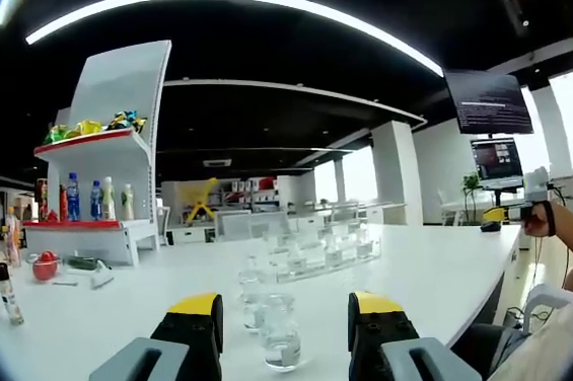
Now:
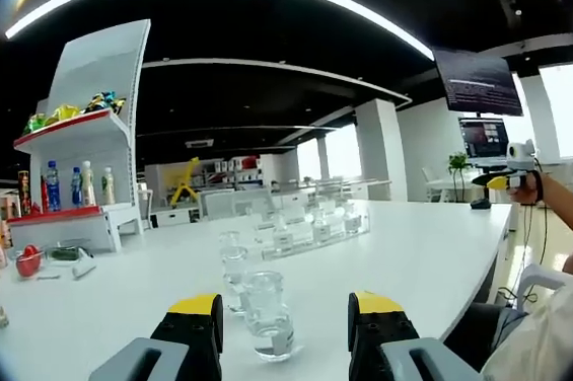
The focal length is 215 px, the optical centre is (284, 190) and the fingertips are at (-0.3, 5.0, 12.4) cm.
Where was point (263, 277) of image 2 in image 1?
[277, 298]
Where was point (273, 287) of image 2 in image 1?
[285, 307]
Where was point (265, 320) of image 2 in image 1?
[276, 336]
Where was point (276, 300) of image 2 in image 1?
[287, 318]
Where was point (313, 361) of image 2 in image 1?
[319, 372]
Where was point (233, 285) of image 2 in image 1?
[249, 304]
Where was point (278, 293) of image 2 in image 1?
[289, 312]
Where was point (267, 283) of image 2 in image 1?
[280, 303]
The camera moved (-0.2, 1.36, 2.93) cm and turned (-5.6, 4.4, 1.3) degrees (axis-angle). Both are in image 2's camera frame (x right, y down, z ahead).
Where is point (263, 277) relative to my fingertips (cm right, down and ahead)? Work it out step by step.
Match in image 1: (277, 298)
Lens distortion: small
Corrected for the turn = (277, 298) rotated by (5.6, -4.4, -1.3) degrees = (263, 274)
Shift in y = 274 - 277 = -3 px, too small to triangulate
Depth by eye ≈ 18.3 cm
Right of the camera ≈ -1.9 cm
Down from the camera ≈ 7.9 cm
Offset = (right, down, depth) - fingertips = (-1.9, 7.9, 18.3) - (-0.3, 5.0, 12.4) = (-1.6, 2.9, 5.9) cm
If I closed now, would that point be between the fingertips? no
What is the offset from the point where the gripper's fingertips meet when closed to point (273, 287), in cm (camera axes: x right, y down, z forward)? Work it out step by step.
Match in image 1: (285, 307)
Lens distortion: too large to triangulate
Depth by eye ≈ 17.4 cm
Right of the camera ≈ -1.0 cm
Down from the camera ≈ 8.4 cm
Offset = (right, down, depth) - fingertips = (-1.0, 8.4, 17.4) - (-0.3, 5.0, 12.4) = (-0.7, 3.4, 5.0) cm
If I closed now, would that point be between the fingertips? no
